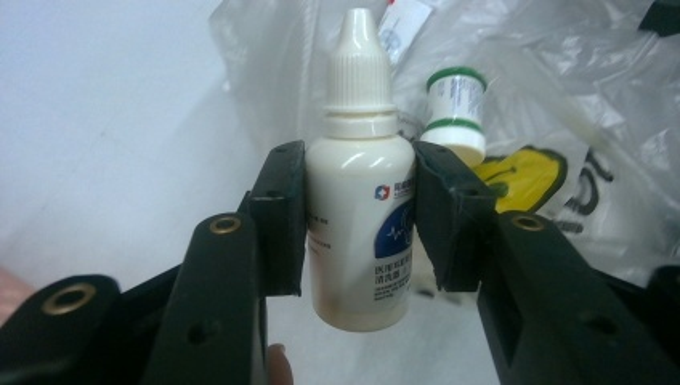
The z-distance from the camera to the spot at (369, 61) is 96 millimetres.
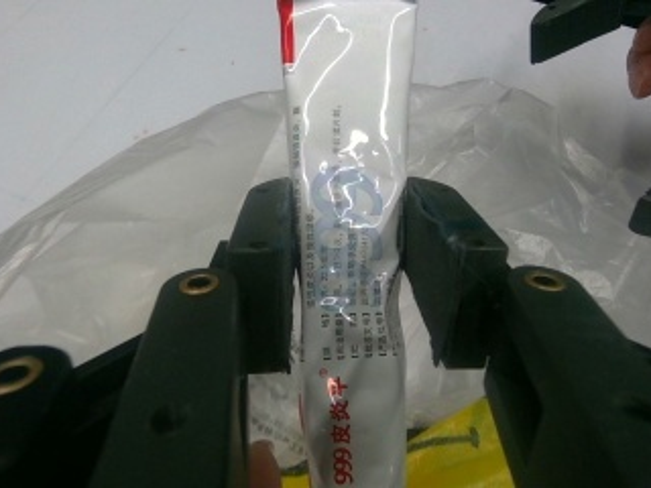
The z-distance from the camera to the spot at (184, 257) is 224 millimetres.
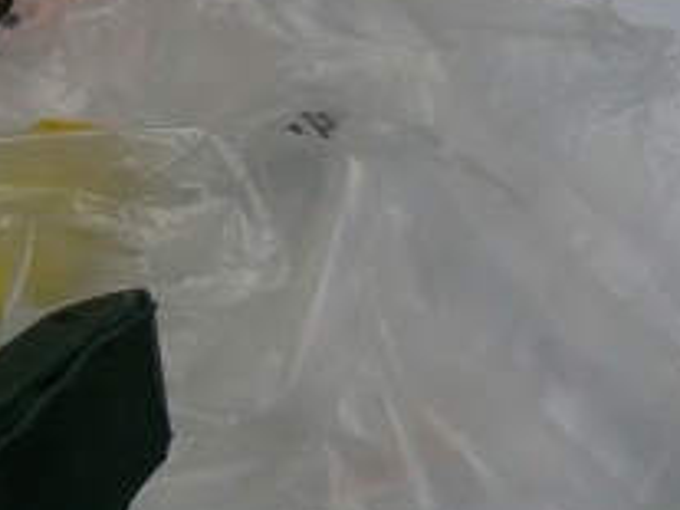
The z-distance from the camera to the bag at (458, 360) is 177 millimetres.
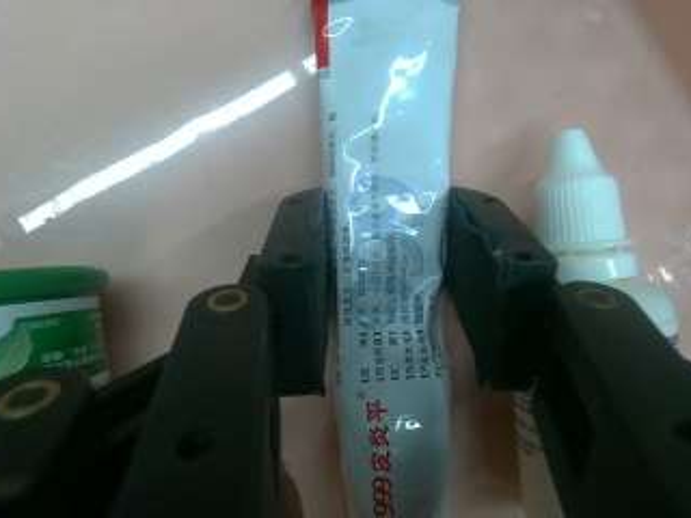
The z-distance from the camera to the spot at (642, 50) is 108 millimetres.
